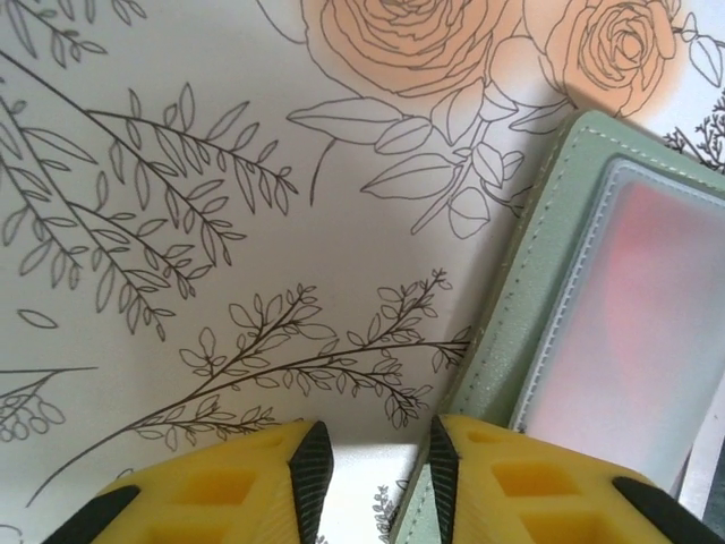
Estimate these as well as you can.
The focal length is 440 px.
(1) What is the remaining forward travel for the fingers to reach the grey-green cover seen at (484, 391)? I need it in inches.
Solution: 0.2 in
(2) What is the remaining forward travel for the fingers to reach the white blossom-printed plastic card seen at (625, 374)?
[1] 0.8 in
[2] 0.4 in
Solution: [2] 0.4 in
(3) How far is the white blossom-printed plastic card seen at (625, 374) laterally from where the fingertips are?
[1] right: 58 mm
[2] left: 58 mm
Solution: [1] right: 58 mm
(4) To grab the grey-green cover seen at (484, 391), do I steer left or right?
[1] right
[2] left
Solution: [1] right
